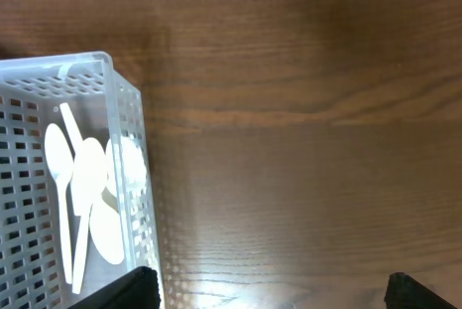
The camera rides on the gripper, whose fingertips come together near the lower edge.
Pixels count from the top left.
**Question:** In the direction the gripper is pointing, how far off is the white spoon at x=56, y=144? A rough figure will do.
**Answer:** 23 centimeters

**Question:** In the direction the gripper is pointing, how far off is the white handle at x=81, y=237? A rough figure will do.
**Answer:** 20 centimeters

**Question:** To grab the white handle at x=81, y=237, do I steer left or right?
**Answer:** left

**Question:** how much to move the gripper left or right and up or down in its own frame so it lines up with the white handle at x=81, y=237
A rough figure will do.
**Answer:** left: 20 centimeters, down: 13 centimeters

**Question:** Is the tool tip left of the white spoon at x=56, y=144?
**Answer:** no

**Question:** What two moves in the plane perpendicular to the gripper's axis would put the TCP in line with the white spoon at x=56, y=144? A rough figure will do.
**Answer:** left: 22 centimeters, down: 3 centimeters

